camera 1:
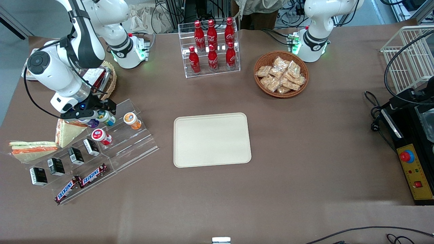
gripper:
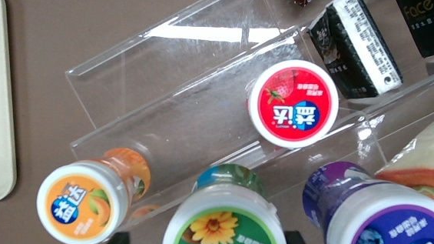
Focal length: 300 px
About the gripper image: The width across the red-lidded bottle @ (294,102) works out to 2.2in.
